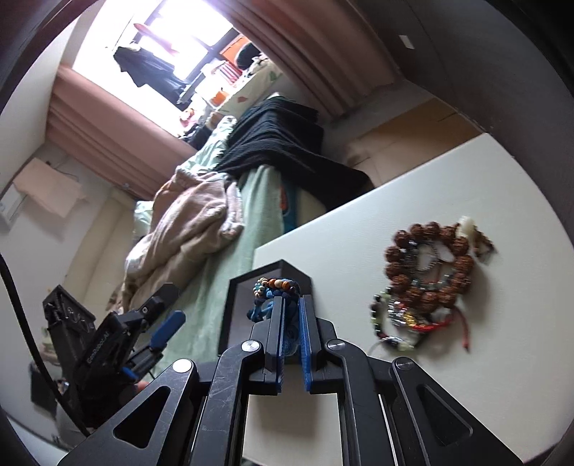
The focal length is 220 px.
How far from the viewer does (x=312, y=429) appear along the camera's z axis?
0.176 meters

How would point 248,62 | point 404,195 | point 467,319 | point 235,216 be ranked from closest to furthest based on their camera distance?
point 467,319, point 404,195, point 235,216, point 248,62

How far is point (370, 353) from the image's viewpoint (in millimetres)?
189

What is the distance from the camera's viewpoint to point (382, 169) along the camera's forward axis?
0.896m

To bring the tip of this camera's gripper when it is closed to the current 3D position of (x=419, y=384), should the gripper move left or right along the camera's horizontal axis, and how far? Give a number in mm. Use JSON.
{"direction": "right", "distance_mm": 41}

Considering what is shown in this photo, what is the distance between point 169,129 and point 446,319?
2.119m

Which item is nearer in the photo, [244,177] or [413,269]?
[413,269]

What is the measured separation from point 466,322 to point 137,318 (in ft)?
0.908

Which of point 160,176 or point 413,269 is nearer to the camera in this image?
point 413,269

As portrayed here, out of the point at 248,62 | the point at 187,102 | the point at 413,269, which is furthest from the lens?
the point at 187,102

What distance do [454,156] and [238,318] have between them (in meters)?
0.365

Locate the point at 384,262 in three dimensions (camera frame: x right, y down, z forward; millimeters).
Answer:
(103, 17, 228)

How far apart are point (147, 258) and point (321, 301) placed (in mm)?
632

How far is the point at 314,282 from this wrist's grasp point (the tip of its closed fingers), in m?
0.158

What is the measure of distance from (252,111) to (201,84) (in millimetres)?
757

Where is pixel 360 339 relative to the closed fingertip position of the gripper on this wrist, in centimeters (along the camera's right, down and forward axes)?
(7.0, 5.8, 7.5)

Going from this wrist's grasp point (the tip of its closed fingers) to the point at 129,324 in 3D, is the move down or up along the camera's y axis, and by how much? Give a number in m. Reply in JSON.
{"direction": "down", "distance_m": 0.024}

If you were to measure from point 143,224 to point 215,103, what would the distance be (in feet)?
4.106

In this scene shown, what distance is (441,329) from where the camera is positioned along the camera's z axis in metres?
0.153

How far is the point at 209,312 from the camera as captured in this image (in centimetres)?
42.1

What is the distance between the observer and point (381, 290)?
0.215 m

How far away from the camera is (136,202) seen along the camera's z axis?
77.05 inches

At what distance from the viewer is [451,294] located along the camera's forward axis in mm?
145

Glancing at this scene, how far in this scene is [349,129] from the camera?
1224mm

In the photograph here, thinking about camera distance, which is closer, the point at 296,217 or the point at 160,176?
the point at 296,217

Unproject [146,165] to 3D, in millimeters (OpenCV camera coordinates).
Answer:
(-1337, -755, 1640)

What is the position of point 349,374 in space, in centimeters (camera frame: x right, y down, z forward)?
(1.9, 4.1, 6.1)
